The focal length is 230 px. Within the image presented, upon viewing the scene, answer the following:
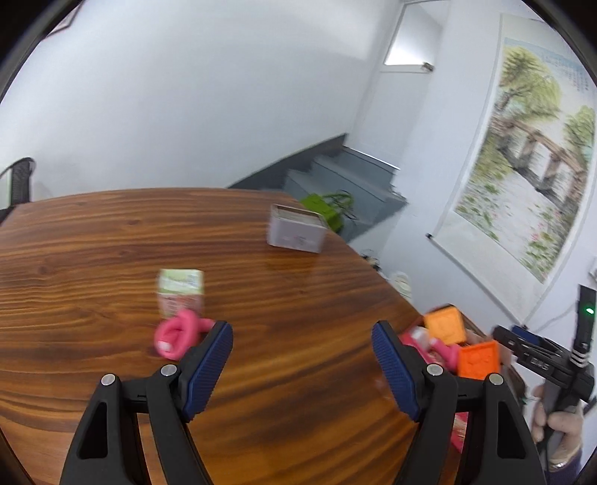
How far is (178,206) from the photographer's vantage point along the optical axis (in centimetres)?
48.0

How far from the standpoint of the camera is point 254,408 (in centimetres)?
19.1

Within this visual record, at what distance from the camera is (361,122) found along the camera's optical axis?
1.76 meters

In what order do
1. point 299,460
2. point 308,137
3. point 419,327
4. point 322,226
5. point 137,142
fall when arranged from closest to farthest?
point 299,460
point 419,327
point 322,226
point 137,142
point 308,137

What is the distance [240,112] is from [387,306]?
1.71 meters

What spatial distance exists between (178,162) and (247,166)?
1.874ft

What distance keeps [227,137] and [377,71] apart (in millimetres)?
1484

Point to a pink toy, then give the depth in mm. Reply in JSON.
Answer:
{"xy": [177, 336], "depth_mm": 202}

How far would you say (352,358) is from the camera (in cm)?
27.9

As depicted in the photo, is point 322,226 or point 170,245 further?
point 322,226

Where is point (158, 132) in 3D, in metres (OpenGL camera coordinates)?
(-1.046, 0.949, -1.231)

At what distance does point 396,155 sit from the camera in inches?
58.09

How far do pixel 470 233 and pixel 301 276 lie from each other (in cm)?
106.9

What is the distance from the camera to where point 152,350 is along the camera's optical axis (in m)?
0.20

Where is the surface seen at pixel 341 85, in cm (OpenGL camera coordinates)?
(34.3, 153.2, -154.0)

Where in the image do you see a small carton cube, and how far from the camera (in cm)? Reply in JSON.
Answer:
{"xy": [181, 291], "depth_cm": 23.0}

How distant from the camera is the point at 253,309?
0.30 meters

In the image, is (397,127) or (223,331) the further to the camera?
(397,127)

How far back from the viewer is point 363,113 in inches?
67.37
